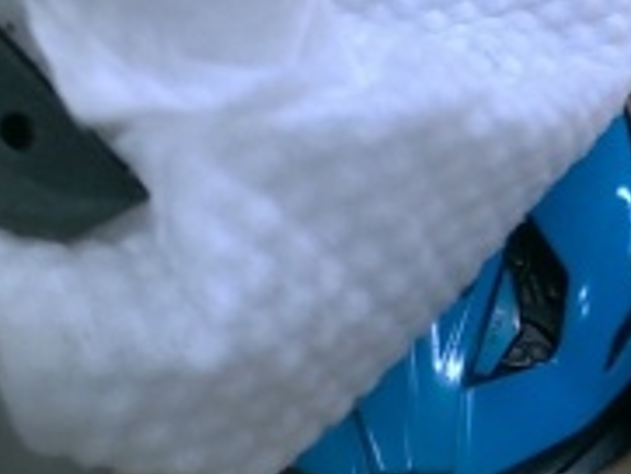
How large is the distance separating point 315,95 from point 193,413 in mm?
29

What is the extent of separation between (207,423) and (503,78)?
0.136 feet

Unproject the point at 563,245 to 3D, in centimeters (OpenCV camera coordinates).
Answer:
(2.7, 0.1, 8.1)

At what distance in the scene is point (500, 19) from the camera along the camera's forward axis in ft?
0.26

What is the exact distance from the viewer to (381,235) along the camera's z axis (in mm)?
67

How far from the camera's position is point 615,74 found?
76 mm

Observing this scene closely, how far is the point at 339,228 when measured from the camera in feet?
0.21

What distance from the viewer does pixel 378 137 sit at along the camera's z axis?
0.208ft

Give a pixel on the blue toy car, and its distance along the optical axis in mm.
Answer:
[496,392], 77 mm

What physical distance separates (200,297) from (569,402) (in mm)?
40

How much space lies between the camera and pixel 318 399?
0.07 m

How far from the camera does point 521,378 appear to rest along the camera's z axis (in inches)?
3.04

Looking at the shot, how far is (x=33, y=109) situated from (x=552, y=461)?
0.196ft

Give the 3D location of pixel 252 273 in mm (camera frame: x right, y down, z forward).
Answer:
(-5, 3, 62)

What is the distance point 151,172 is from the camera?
62 mm
